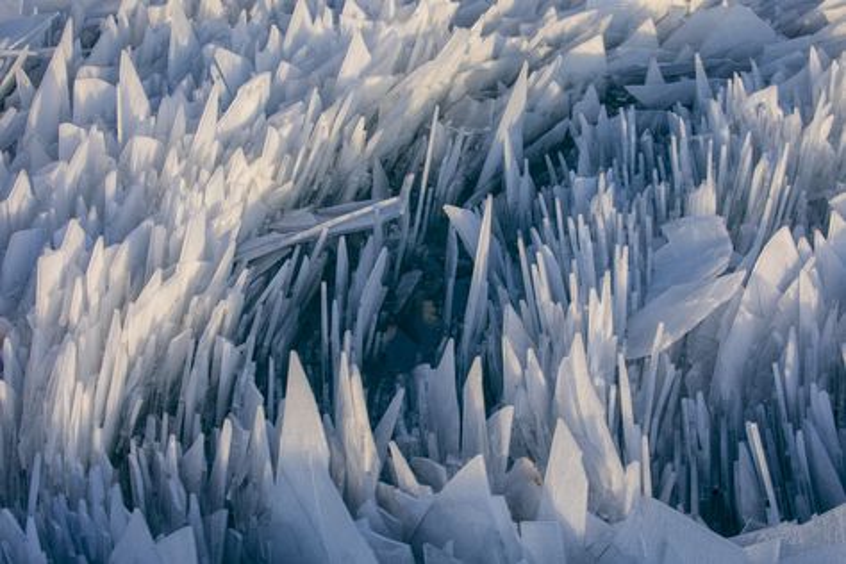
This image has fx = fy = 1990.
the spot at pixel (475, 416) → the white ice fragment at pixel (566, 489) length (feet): 1.1
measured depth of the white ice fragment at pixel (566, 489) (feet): 12.8
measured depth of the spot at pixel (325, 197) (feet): 17.3
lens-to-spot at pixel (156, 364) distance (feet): 14.7
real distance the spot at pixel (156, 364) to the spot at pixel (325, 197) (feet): 3.2
